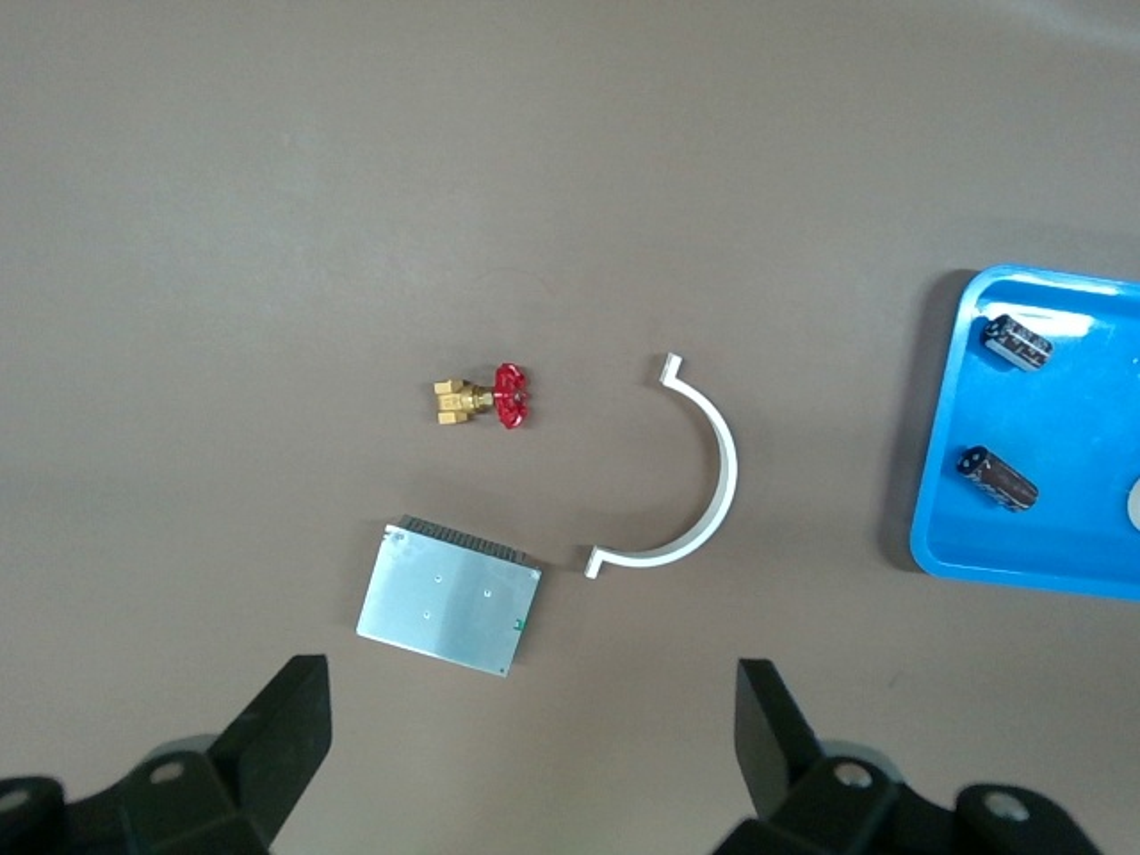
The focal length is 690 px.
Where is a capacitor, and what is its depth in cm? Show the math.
Pixel: (980, 464)
Edge pixels: (963, 453), (1031, 505)
Apparent span = sqrt((1031 - 963)^2 + (505 - 453)^2) = 86 px
Physical span: about 6.7 cm
Distance from the camera = focal length * physical span / apparent span = 690 * 6.7 / 86 = 53.8 cm
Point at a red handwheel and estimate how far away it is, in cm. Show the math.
Pixel: (512, 392)
Edge pixels: (511, 364), (511, 428)
Apparent span = 428 - 364 = 64 px
Physical span: about 5.0 cm
Distance from the camera = focal length * physical span / apparent span = 690 * 5.0 / 64 = 53.9 cm
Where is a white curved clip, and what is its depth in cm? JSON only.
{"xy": [690, 542], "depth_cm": 57.7}
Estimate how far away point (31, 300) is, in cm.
54.8
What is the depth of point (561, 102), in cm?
54.4
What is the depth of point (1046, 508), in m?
0.61
